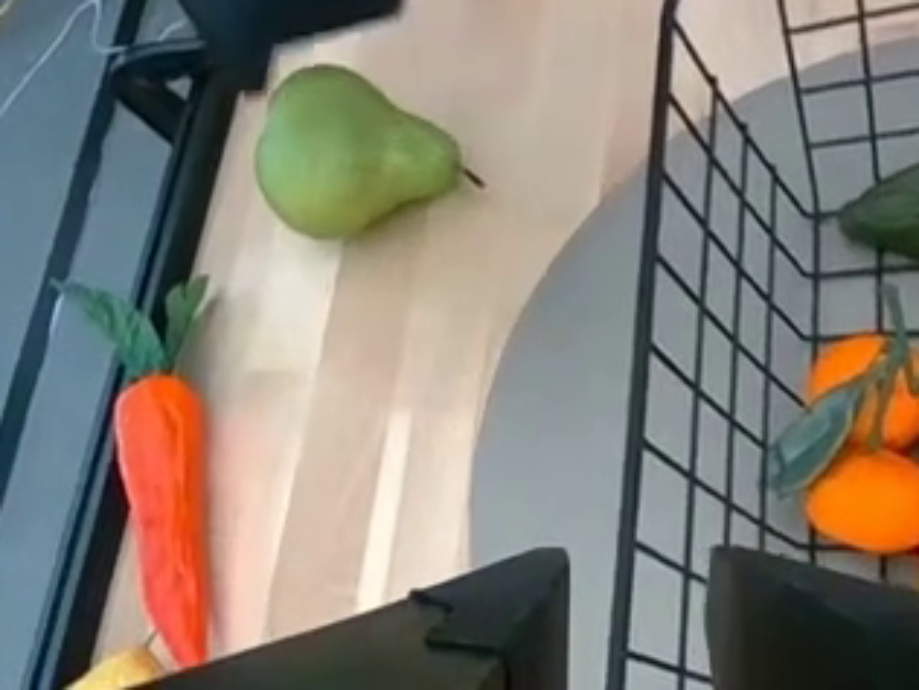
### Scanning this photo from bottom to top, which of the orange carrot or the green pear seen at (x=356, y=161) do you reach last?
the green pear

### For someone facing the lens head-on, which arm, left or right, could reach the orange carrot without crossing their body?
right

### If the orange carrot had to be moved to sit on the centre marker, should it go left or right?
right

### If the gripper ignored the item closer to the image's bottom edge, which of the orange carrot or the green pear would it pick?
the green pear

